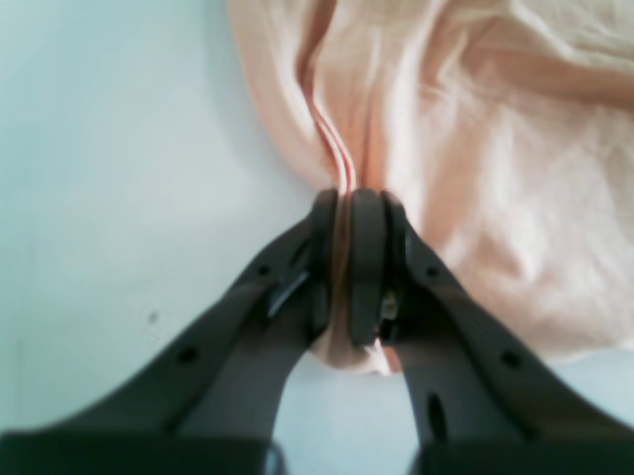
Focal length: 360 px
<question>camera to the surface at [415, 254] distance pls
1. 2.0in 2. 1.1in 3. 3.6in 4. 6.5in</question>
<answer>3</answer>
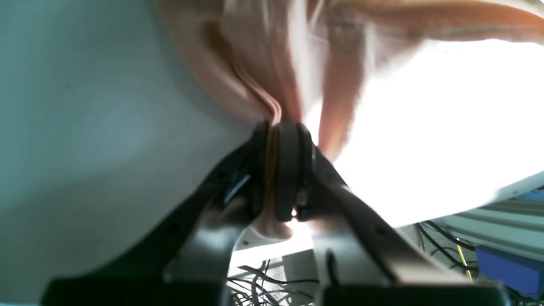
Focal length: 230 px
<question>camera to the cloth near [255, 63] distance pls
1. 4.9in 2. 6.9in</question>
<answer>1</answer>
